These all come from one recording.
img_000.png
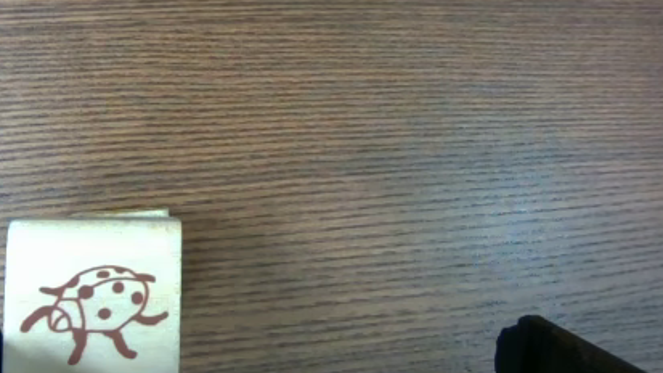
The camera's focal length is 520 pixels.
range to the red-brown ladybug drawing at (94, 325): 9 cm
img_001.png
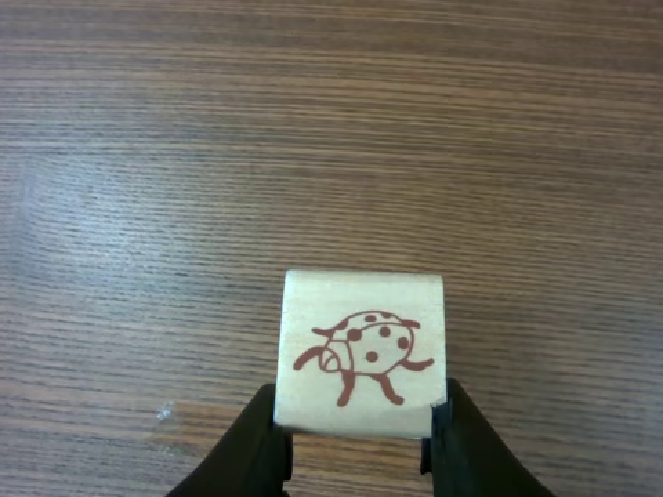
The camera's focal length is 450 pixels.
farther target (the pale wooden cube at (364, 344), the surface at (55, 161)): the surface at (55, 161)
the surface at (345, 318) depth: 9 cm
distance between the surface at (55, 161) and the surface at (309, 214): 10 cm
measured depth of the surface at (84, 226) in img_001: 18 cm
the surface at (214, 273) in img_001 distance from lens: 17 cm
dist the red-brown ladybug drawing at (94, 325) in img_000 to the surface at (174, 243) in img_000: 2 cm
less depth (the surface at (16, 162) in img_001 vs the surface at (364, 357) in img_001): the surface at (364, 357) in img_001
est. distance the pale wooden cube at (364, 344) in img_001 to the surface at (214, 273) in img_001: 10 cm
